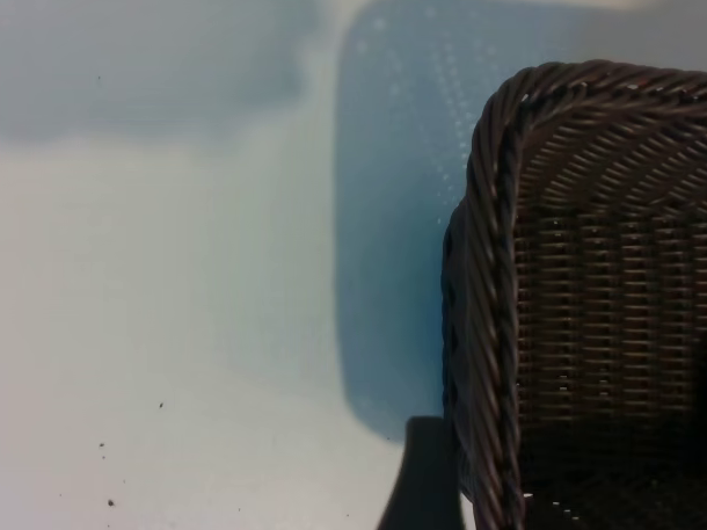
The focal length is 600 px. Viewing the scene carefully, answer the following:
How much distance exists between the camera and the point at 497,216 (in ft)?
0.700

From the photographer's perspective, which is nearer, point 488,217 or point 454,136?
point 488,217

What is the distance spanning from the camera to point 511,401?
216 millimetres

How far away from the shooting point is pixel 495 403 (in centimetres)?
21.4

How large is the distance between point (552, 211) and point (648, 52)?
112 mm

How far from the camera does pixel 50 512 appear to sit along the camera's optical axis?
0.972 ft

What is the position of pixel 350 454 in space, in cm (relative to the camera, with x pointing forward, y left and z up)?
(31.9, 0.2, -10.0)

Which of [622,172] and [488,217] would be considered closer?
[488,217]

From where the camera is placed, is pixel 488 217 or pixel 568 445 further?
pixel 568 445

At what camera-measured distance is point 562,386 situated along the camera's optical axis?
1.057 feet

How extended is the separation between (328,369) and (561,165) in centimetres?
15.7

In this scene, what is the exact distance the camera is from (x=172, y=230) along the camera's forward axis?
30.2 centimetres

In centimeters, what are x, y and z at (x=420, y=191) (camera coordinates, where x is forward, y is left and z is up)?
(32.1, -3.6, 3.9)

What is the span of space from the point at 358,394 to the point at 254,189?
121mm

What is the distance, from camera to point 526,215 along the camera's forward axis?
0.318 m

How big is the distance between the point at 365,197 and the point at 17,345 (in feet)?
0.609

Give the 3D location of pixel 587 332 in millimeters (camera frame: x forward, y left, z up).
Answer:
(323, -125, -36)

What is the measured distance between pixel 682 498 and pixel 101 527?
0.296 metres

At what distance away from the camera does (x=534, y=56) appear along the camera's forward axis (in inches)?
12.91

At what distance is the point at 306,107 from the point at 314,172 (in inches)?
1.33

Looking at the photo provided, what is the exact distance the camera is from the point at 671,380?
329 mm
